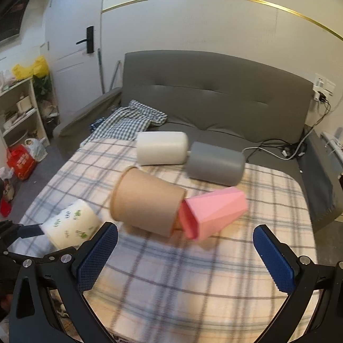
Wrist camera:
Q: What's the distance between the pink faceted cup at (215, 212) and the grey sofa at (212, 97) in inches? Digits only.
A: 30.8
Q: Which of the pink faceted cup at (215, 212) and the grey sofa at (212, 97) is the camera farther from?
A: grey sofa
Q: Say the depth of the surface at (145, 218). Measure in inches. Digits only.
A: 7.8
